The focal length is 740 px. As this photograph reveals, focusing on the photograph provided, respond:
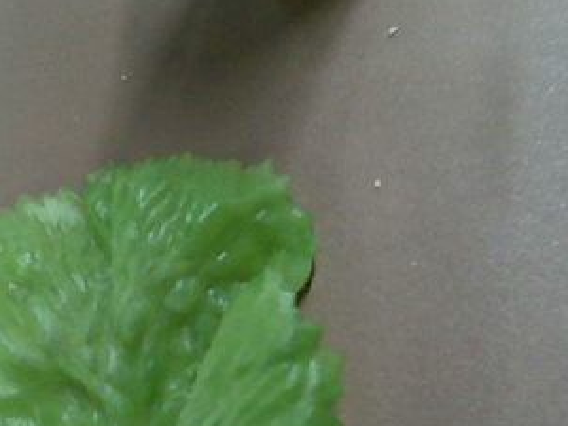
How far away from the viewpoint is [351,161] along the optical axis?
0.604 feet

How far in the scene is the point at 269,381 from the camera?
0.148m

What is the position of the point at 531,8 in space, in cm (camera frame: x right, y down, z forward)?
(6.2, -5.1, 18.7)

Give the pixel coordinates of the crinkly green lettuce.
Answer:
[114,400]

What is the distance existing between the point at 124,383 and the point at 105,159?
0.215ft

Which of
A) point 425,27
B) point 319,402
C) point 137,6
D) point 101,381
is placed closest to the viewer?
point 319,402

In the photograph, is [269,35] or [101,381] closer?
[101,381]

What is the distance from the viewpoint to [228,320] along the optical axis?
157mm

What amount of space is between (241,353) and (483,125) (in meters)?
0.081

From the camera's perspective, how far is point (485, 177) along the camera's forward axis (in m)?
0.174

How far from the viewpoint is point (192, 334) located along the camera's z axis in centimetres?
16.7

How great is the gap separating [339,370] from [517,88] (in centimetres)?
8.3

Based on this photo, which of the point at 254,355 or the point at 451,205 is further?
the point at 451,205

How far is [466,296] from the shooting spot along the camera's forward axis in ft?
0.540

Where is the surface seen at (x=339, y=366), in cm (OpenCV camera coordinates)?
(1.2, 3.3, 15.5)

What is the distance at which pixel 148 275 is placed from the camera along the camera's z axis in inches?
6.76

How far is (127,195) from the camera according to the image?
0.594 ft

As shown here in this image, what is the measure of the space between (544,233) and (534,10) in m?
0.060
